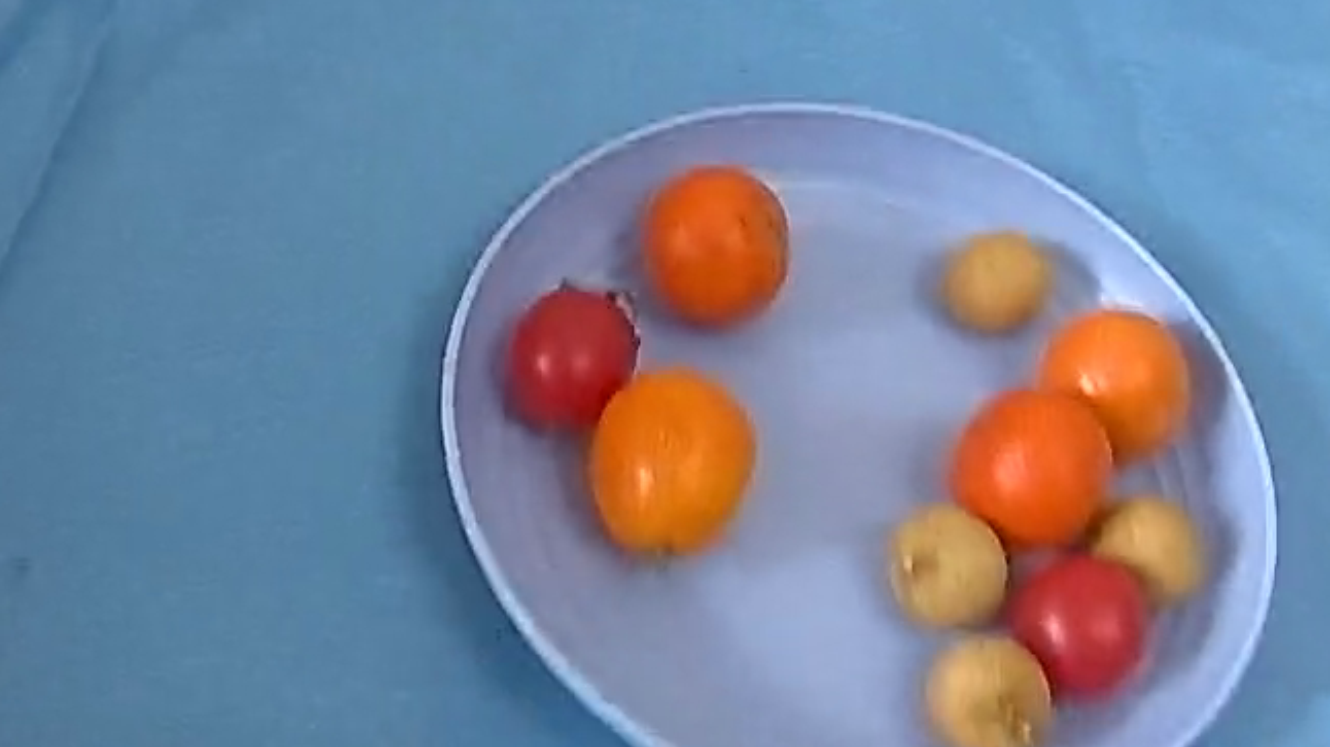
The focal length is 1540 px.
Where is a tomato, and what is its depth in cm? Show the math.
Position in the image: (573, 354)
Opposite edges: (516, 420), (612, 294)
Apparent span = √((612 − 516)² + (420 − 294)²) = 158 px
True span ≈ 3.6 cm
Distance = focal length × true span ÷ apparent span = 1540 × 3.6 ÷ 158 = 35.1 cm
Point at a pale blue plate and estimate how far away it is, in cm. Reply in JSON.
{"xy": [766, 743], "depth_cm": 30.7}
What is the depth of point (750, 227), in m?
0.35
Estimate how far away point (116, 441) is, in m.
0.35
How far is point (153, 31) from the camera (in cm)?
41.8
